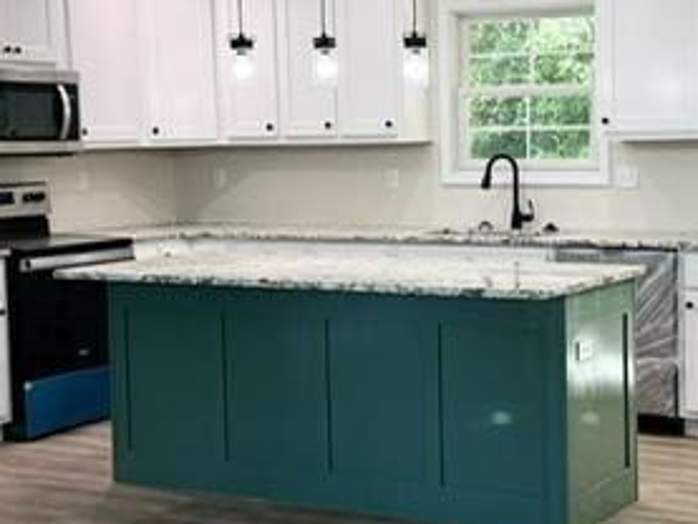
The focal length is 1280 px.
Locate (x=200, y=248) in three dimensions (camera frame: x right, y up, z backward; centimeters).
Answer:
(-80, 8, -700)

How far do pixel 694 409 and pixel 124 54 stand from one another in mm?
3510

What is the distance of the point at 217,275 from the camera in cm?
462

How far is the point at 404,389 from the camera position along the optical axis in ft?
14.5

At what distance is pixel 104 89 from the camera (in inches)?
269

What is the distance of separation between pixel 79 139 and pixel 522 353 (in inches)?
128

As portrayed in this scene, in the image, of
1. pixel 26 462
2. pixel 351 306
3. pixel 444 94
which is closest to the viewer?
pixel 351 306

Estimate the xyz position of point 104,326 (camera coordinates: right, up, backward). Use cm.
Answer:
(-120, -32, -647)

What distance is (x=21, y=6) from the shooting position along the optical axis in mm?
6333

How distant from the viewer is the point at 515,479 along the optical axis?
13.9ft

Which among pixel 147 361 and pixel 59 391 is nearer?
pixel 147 361

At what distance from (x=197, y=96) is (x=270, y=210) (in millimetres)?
807

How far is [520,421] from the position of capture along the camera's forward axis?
4.20 metres

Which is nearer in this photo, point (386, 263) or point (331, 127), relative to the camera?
point (386, 263)

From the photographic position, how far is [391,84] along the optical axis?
661 centimetres

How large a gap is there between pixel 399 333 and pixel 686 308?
1.76 meters

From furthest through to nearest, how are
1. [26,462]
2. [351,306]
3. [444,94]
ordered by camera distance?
[444,94] > [26,462] > [351,306]

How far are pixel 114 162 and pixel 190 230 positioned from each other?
2.27 feet

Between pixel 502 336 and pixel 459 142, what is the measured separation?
2.80 m

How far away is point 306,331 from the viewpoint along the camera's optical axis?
460 centimetres

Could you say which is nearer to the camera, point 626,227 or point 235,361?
point 235,361

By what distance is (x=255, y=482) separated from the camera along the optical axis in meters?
4.80

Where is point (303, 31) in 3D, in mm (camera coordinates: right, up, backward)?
(-237, 1222, -6802)
